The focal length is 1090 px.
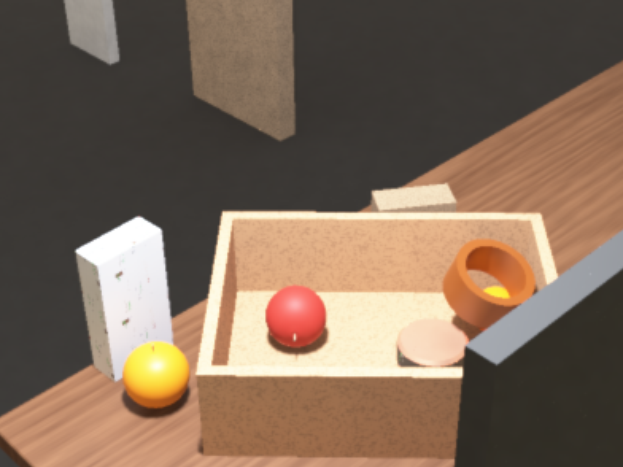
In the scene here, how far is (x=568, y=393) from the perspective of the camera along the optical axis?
0.61 meters

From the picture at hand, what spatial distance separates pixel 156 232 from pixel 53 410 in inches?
9.40

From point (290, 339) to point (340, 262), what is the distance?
5.64 inches

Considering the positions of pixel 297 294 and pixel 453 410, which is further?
pixel 297 294

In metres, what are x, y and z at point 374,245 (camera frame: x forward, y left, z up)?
(1.386, -0.080, -0.015)

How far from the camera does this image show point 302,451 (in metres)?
1.20

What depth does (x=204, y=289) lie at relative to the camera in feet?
9.72

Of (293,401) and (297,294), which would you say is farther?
(297,294)

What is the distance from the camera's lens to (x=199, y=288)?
296.8 cm

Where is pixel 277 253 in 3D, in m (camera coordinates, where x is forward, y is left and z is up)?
(1.397, 0.044, -0.026)

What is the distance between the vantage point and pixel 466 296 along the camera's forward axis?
1.26 meters

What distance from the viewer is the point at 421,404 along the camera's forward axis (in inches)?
45.29

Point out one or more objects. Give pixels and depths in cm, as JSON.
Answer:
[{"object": "can", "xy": [431, 345], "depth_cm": 129.1}, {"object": "box", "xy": [124, 294], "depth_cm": 125.0}]

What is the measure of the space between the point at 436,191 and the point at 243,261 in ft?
0.94

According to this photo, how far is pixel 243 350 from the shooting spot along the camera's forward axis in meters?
1.34

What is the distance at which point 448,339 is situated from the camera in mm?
1300

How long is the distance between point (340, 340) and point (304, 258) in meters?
0.12
